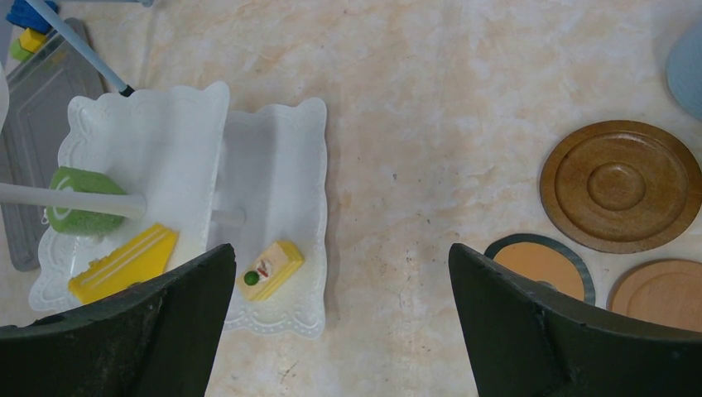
In the picture, do the jaws of the gripper sit to the left or to the right of the coaster at pixel column 620, row 182?
Answer: Left.
If the robot picked up the coaster at pixel column 620, row 182, which horizontal direction would it need to carry it to reach the small yellow cake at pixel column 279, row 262?
Answer: Left.
In the camera image, is the coaster at pixel column 620, row 182 up or down from the small yellow cake?
Answer: Up.
Does a forward move of 2 in take the gripper's fingertips past the small yellow cake? Answer yes or no.
Answer: No.
